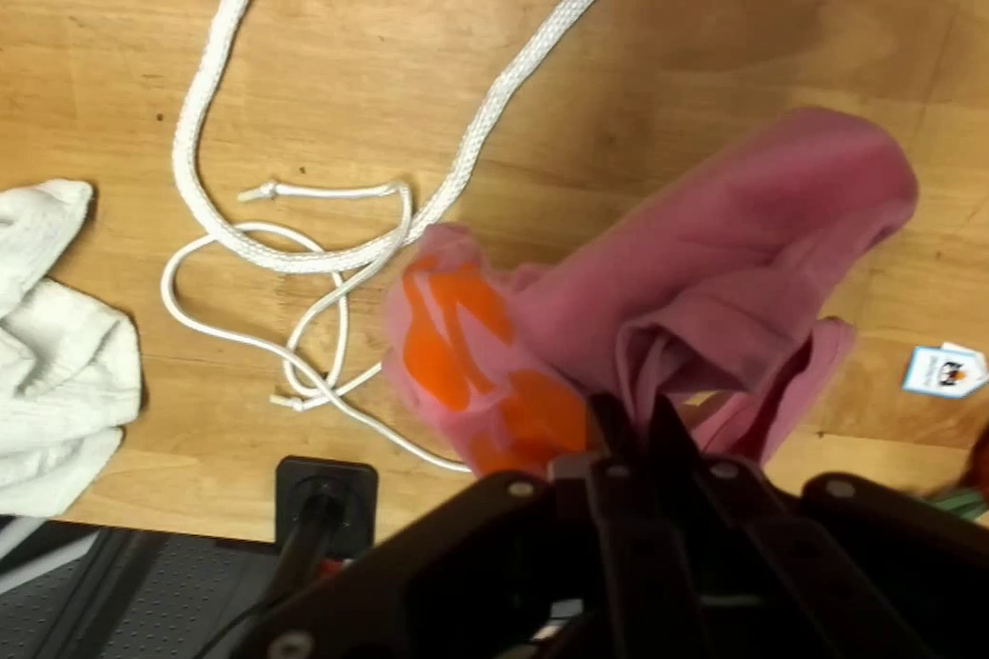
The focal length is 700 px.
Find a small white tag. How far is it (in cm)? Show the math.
Pixel: (944, 374)
Opposite edges: (908, 368), (986, 376)
Span in the image = √((986 − 908)² + (376 − 368)²) = 78 px
Real span ≈ 5.7 cm
Distance from the camera = focal length × real span / span in the image = 700 × 5.7 / 78 = 51.2 cm
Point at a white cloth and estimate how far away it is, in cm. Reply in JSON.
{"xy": [18, 382], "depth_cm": 45.1}
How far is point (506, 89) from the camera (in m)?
0.428
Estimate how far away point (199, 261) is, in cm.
47.5
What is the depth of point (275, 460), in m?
0.529
